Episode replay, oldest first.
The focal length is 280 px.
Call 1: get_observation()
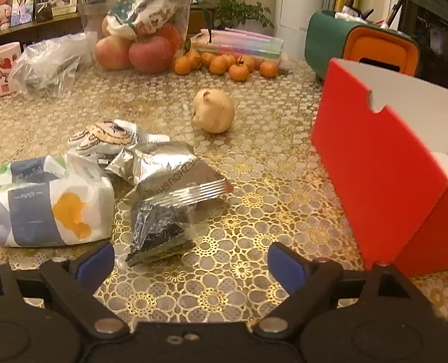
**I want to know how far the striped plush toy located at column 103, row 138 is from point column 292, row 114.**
Approx. 0.273 meters.

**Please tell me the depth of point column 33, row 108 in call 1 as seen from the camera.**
Approx. 0.368 meters.

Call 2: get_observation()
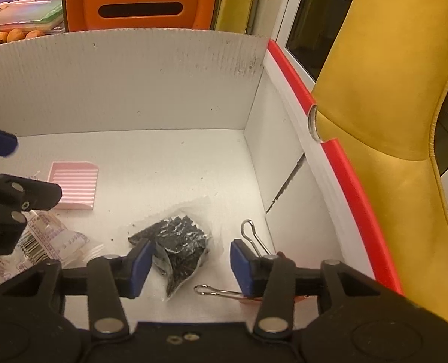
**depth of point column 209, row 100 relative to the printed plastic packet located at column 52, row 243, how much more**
Approx. 0.105 meters.

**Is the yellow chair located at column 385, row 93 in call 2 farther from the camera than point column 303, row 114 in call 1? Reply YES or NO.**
NO.

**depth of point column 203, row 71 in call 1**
Approx. 0.497 meters.

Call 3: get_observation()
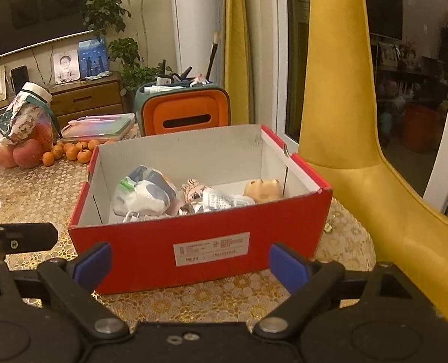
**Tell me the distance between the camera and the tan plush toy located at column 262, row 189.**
Approx. 0.383 meters.

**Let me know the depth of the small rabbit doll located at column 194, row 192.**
Approx. 0.430 meters.

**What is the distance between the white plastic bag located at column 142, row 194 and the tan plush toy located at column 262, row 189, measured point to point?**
Approx. 0.160 meters.

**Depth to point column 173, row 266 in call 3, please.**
Approx. 0.287 meters.

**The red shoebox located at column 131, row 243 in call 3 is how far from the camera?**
Approx. 0.255 meters.

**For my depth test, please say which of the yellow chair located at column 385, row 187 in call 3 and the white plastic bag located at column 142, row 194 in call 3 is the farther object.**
The yellow chair.

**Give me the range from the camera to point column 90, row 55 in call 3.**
Approx. 1.699 meters.

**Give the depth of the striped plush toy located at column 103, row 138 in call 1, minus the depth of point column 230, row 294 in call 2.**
0.044 meters.

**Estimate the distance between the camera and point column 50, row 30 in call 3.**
Approx. 1.449 meters.

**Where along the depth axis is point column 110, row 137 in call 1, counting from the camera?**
Approx. 0.232 meters.

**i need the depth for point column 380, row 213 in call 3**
Approx. 0.457 meters.

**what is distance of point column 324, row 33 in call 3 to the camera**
Approx. 0.450 meters.

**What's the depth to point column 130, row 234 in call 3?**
Approx. 0.249 meters.

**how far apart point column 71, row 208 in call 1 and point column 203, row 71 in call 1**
Approx. 0.399 meters.

